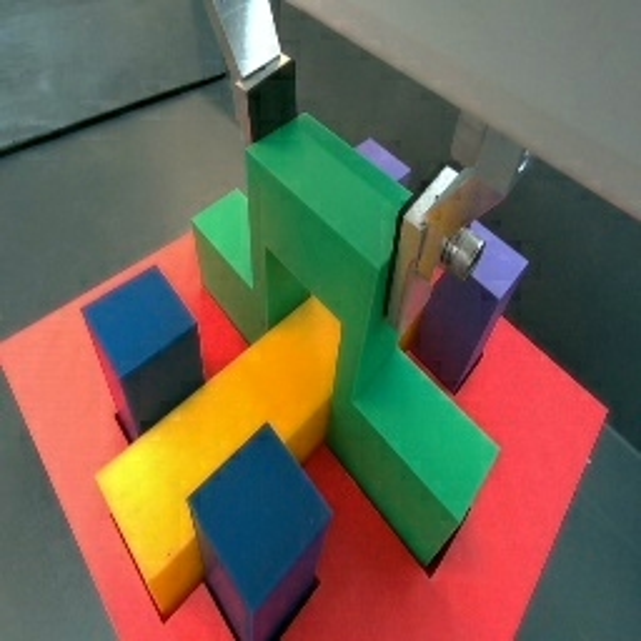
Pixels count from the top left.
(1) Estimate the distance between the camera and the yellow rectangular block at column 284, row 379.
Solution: ~16.7 centimeters
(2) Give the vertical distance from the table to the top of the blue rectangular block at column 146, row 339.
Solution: ~10.9 centimeters
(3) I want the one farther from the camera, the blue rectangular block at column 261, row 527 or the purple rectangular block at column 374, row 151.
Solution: the purple rectangular block
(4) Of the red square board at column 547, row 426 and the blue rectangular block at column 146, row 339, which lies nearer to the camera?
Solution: the blue rectangular block
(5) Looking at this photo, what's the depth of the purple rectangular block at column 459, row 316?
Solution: ~18.8 centimeters
